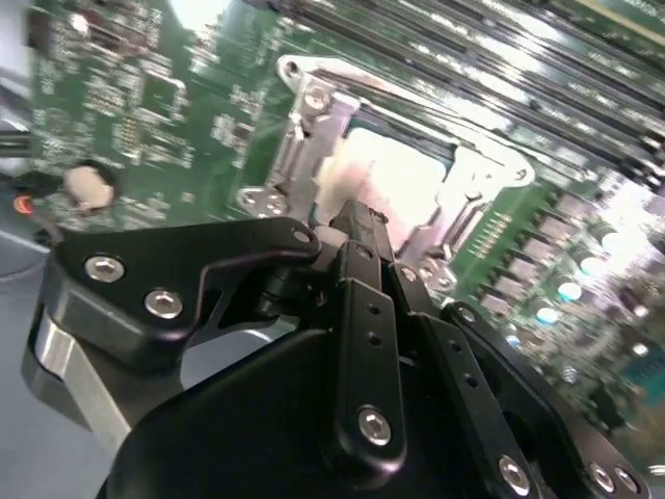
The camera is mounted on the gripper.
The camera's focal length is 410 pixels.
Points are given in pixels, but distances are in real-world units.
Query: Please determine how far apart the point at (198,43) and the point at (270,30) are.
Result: 2.8 cm
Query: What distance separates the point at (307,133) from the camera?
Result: 15.5 cm
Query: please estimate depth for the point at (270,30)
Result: 14.4 cm
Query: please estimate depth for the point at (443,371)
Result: 8.4 cm
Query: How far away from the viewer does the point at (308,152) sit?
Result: 15.8 cm
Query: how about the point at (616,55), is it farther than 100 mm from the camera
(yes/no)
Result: yes
